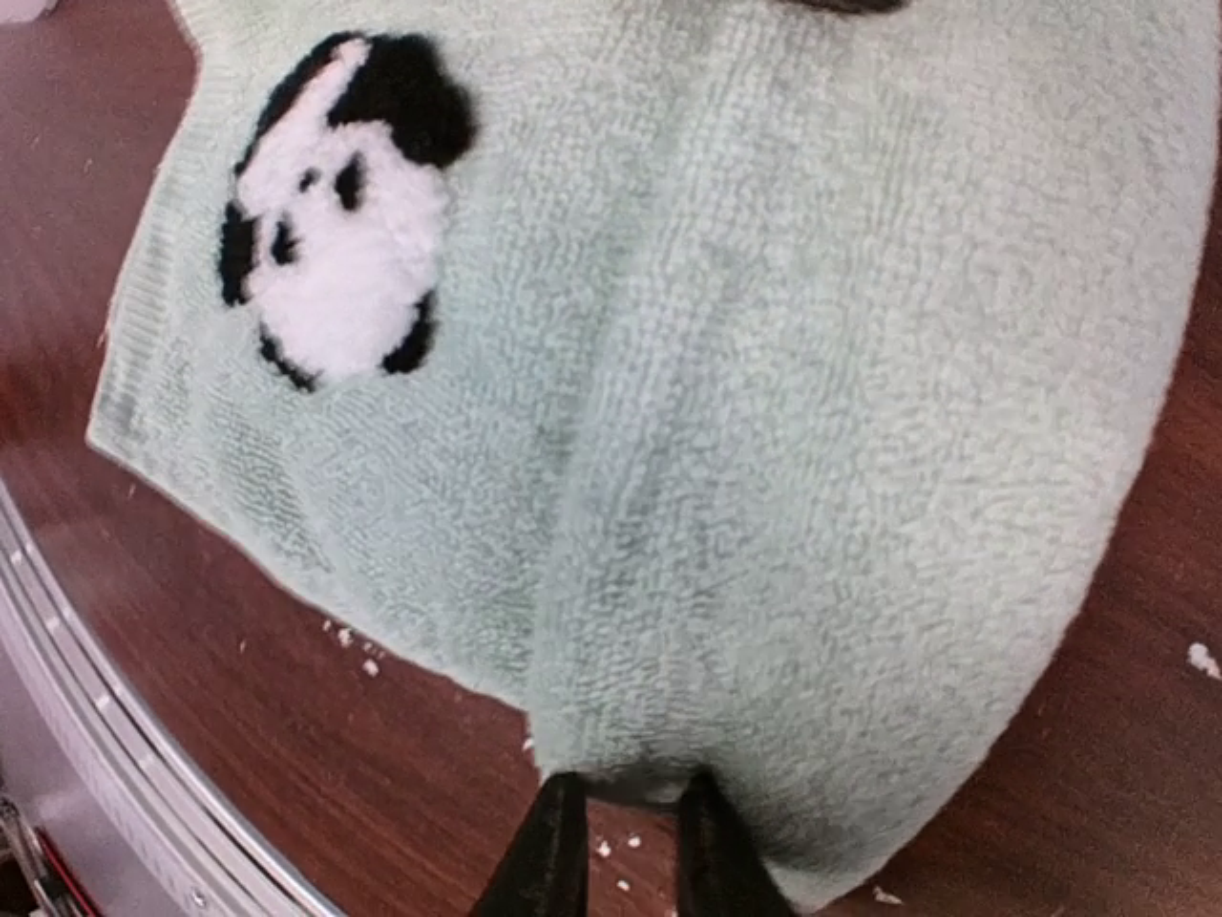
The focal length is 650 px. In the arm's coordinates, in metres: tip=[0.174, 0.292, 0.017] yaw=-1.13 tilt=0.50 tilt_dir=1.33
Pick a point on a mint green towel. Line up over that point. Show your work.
Mint green towel: pixel (739, 467)
Going straight down, the gripper lands at: (631, 801)
Gap right in the image ≈ 0.017 m
Gap up in the image ≈ 0.055 m
Image right, in the arm's axes = (cos(yaw), sin(yaw)) = (cos(-1.13), sin(-1.13)) = (0.427, -0.904)
Image up, in the arm's axes = (-sin(yaw), cos(yaw)) = (0.904, 0.427)
Move = gap right × image right + gap up × image up = 0.017 × (0.427, -0.904) + 0.055 × (0.904, 0.427) = (0.057, 0.008) m
Target = tip + move = (0.174, 0.292) + (0.057, 0.008) = (0.231, 0.300) m
Length of the move = √(0.057² + 0.008²) = 0.058 m
Lined up to begin with (within 0.02 m)? 0.058 ≥ 0.02, so no
